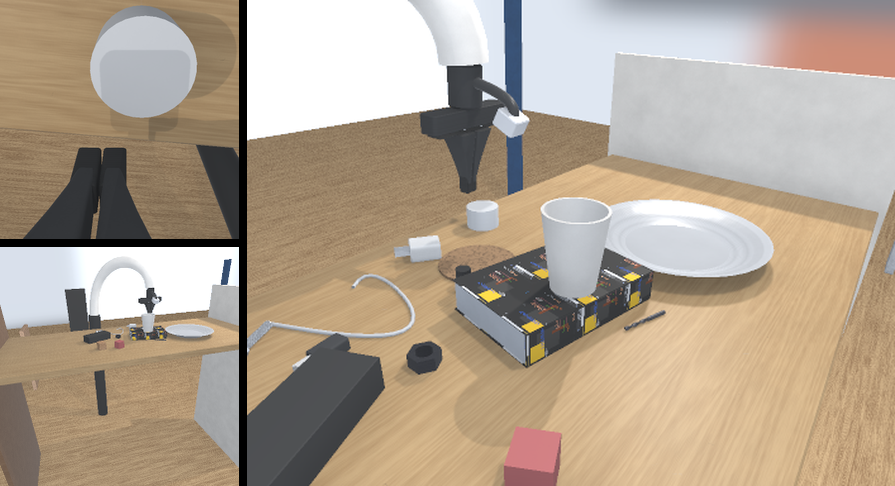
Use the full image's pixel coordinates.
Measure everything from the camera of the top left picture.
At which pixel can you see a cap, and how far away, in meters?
(142, 62), 0.115 meters

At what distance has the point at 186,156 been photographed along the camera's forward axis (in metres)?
1.278

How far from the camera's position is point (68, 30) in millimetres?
138

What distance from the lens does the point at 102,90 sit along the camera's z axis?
0.121 metres

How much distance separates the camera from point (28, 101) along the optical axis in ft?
0.518

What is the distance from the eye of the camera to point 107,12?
133 mm

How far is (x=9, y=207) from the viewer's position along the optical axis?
145.6 centimetres
